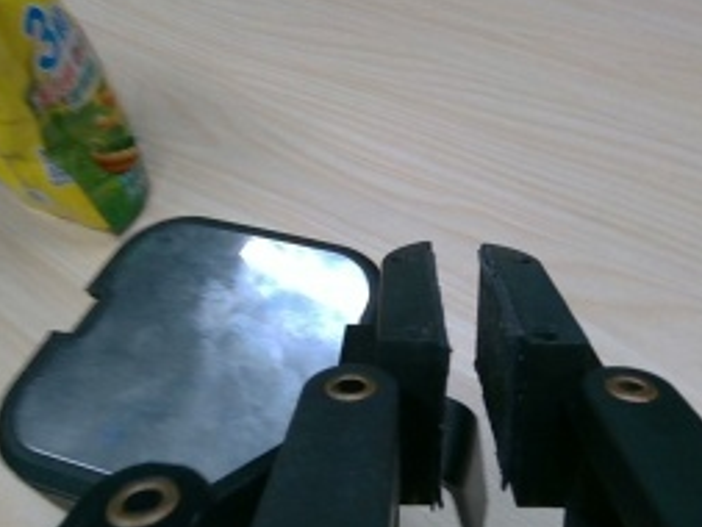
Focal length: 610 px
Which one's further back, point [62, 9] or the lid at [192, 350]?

From the camera's viewpoint, the farther of point [62, 9] and the lid at [192, 350] is point [62, 9].

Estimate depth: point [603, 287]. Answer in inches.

From the viewpoint of this photo, point [603, 287] is 9.7 inches away.

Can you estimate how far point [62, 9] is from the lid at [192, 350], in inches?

The distance of the lid at [192, 350] from point [62, 9] is about 7.0 inches.

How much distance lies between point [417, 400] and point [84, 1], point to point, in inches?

Point [417, 400] and point [84, 1] sit about 19.2 inches from each other.

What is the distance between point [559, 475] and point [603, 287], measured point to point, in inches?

The segment joining point [559, 475] and point [603, 287] has a length of 7.4 inches.

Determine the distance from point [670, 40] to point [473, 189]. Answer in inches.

The straight-line distance between point [670, 40] and point [473, 189] is 7.8 inches.

